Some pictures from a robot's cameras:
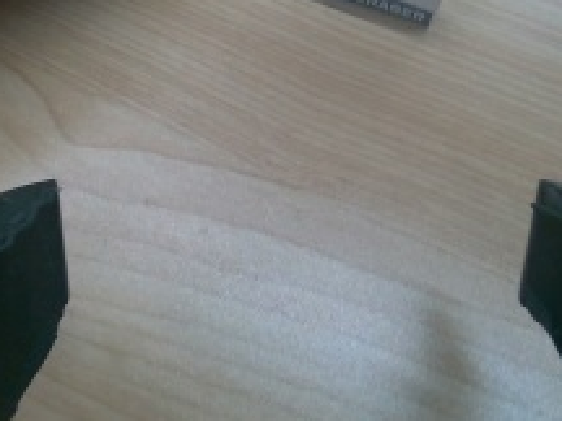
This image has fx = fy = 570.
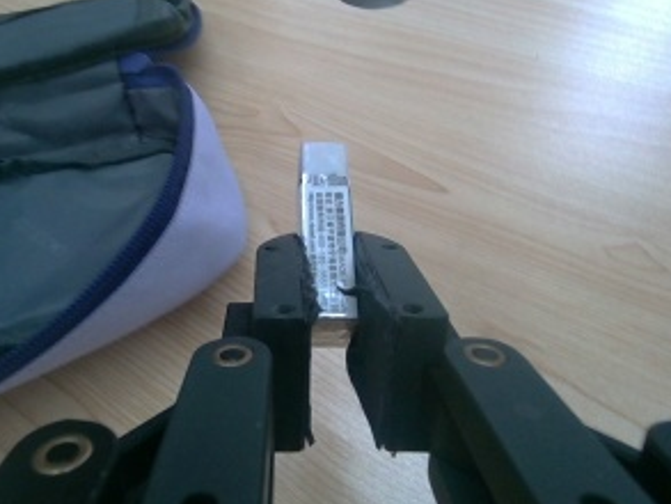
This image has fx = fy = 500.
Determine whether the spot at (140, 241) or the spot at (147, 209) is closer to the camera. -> the spot at (140, 241)
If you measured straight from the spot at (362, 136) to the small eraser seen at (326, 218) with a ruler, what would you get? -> about 12.7cm
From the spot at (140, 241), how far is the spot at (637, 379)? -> about 16.5cm
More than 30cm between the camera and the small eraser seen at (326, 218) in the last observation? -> no
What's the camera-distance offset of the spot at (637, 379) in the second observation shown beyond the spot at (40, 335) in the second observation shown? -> about 4.8cm
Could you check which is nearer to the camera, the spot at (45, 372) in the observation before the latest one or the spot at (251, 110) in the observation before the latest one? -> the spot at (45, 372) in the observation before the latest one
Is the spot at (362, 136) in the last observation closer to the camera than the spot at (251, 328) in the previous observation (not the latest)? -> no
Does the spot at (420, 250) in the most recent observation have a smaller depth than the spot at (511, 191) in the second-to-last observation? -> no
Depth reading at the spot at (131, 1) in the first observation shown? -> about 15.9cm
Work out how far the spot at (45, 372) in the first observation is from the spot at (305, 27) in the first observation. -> about 11.0cm
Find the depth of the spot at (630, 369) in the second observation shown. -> about 17.6cm
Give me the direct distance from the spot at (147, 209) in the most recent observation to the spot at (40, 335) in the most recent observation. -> about 7.9cm
